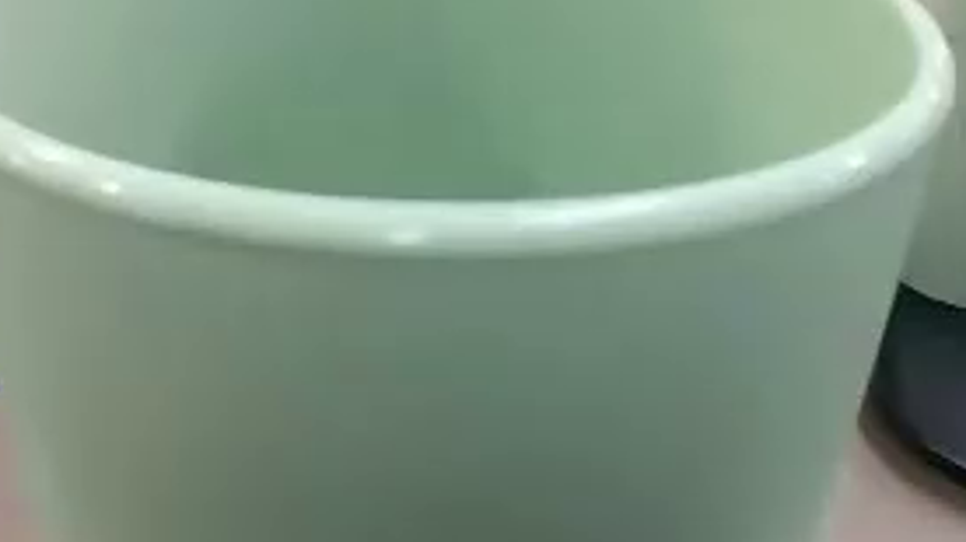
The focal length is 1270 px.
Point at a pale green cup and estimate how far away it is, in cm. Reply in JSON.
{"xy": [432, 239], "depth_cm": 6.3}
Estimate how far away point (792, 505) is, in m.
0.084
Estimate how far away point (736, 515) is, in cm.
7.9
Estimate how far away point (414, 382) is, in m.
0.066
